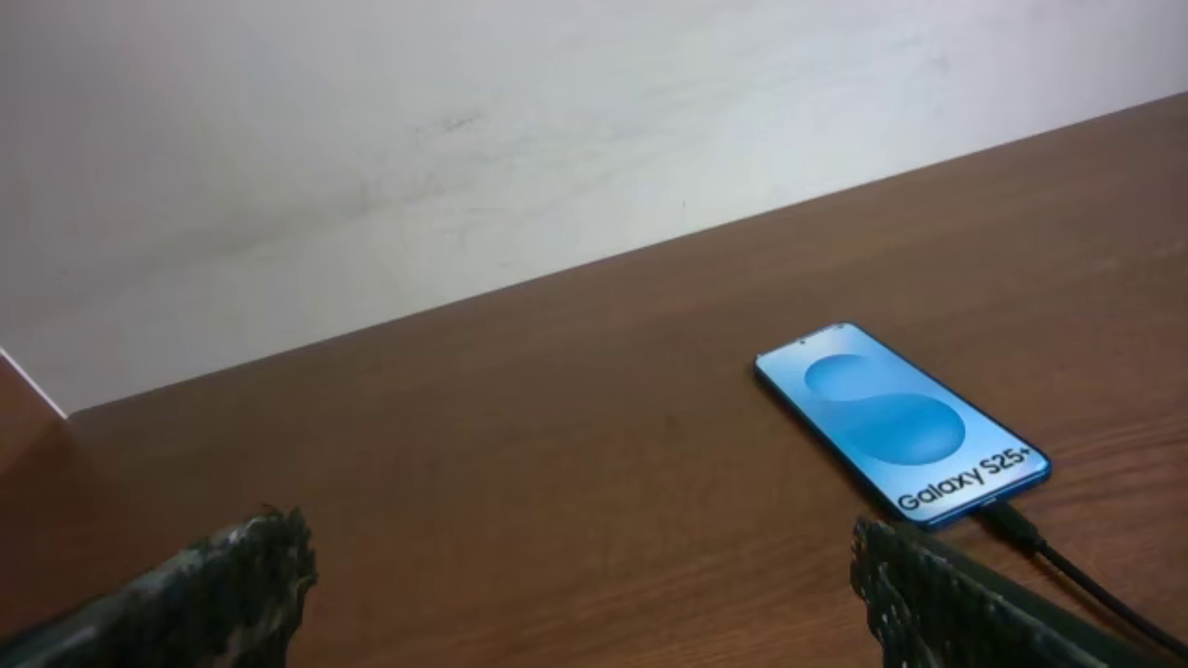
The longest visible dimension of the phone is 6.1 inches.
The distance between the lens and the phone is 11.6 inches.
